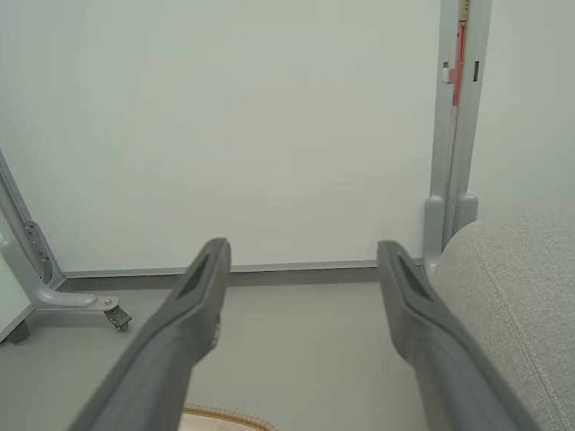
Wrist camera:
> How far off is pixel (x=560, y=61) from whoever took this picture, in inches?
Around 24.7 in.
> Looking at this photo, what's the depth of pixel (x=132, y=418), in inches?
Around 2.4 in.
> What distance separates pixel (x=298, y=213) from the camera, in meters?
Around 0.817 m.
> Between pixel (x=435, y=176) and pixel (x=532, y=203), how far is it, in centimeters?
Around 20.9 cm.
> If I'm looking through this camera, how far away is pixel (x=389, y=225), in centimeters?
Around 80.6 cm.
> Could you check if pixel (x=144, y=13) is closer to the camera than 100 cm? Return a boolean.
True
